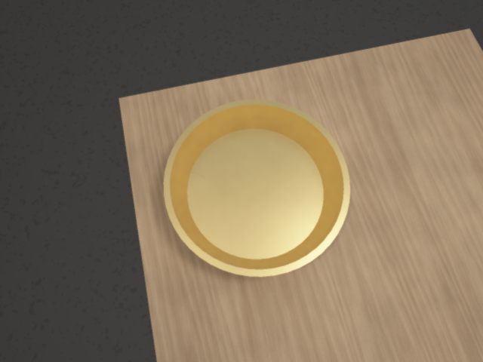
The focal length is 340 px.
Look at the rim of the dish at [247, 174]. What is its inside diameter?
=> 12.3 cm
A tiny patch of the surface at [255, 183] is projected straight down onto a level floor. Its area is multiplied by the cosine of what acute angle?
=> 0°
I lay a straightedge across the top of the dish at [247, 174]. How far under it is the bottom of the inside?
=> 2.3 cm
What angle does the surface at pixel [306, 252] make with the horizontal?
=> 70°
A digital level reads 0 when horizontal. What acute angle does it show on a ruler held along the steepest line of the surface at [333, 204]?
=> 67°
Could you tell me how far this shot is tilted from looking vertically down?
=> 19°
